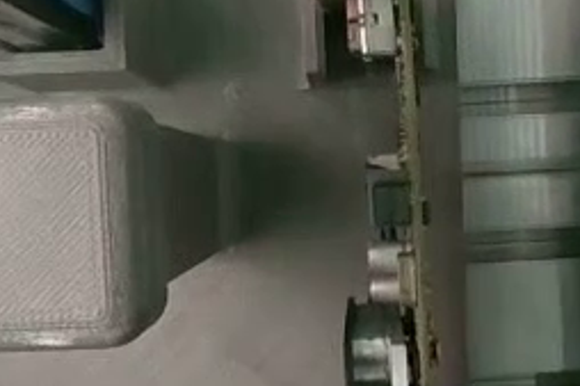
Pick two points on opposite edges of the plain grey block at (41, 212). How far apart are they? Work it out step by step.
Physical size ≈ 2.8 cm
Edges: (37, 99), (47, 348)
Apparent size = √((47 - 37)² + (348 - 99)²) = 249 px
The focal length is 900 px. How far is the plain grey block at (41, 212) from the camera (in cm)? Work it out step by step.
Depth = focal length · physical size / apparent size = 900 · 2.8 / 249 = 10.1 cm
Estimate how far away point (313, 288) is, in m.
0.242
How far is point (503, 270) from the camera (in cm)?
24.7
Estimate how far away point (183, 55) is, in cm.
23.9
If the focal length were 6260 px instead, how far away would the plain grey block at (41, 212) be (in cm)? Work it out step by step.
Depth = focal length · physical size / apparent size = 6260 · 2.8 / 249 = 70.4 cm
